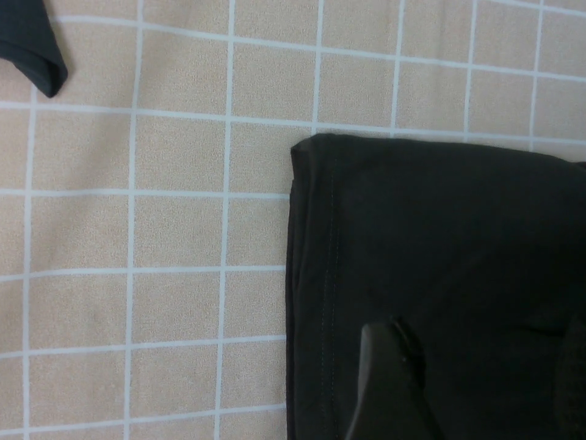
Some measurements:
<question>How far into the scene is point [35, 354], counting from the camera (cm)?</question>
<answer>26.3 cm, roughly.</answer>
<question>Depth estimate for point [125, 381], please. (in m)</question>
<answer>Approximately 0.278 m.</answer>
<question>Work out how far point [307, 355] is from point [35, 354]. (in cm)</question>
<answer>Roughly 13.8 cm.</answer>
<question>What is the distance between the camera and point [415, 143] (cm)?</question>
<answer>Roughly 31.1 cm.</answer>
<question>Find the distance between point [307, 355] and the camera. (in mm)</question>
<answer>Roughly 301 mm.</answer>
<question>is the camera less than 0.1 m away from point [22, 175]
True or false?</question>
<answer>False</answer>
